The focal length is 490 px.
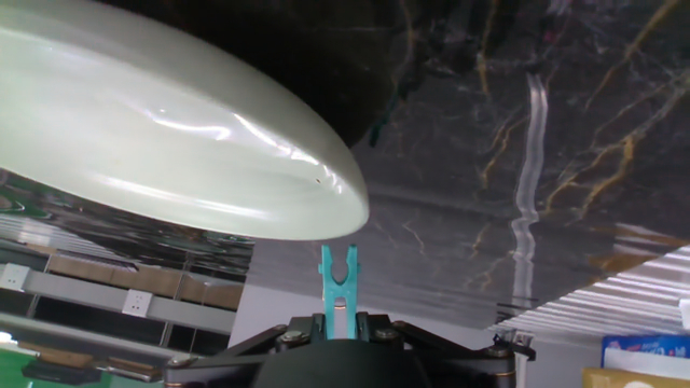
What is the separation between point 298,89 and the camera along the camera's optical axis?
0.583ft

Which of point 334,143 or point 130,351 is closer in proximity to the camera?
point 334,143

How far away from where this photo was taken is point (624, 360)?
58.5cm

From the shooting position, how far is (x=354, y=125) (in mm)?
196

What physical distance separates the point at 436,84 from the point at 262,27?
0.187ft

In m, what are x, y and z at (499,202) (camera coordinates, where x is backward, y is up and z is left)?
(-0.246, -0.006, -0.076)

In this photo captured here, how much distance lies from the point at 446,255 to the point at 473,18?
27.2 cm

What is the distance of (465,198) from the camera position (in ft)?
0.821

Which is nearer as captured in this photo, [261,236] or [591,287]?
[261,236]

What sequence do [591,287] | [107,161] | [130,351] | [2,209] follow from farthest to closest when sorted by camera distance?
[130,351] → [2,209] → [591,287] → [107,161]

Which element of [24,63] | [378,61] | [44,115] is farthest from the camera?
[44,115]

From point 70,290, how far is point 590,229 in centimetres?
220.2

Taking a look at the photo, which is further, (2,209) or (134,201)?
(2,209)

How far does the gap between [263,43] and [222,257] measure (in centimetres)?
51.1

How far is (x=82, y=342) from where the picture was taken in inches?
72.18

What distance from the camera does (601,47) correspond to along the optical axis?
0.126m

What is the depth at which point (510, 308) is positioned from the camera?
21.89 inches

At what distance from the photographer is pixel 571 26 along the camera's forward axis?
0.398ft

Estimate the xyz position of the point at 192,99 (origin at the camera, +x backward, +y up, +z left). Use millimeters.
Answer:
(-126, 23, 40)

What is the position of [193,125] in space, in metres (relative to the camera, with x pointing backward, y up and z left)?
(-0.221, 0.029, 0.070)

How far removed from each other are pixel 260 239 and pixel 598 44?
0.383 meters

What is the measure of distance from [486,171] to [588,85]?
0.075 metres

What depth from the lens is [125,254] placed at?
822 millimetres
